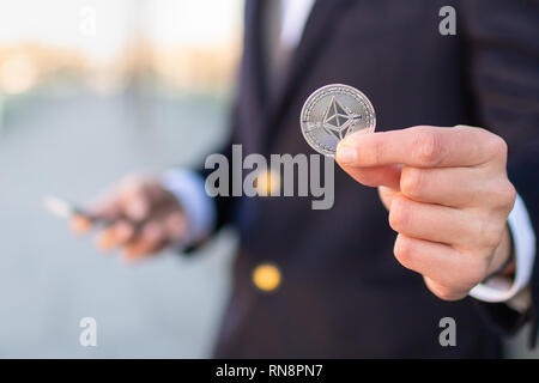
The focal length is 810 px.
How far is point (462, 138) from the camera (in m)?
0.39
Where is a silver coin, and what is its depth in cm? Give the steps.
Position in the image: (335, 116)
Opposite edges: (303, 134), (368, 98)
Size in pixels = √((368 − 303)² + (134 − 98)²) = 74 px
Actual size ≈ 3.9 cm
Distance = focal length × actual size ÷ size in pixels = 810 × 3.9 ÷ 74 = 42.7 cm
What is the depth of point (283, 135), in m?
0.64
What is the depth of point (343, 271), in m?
0.62
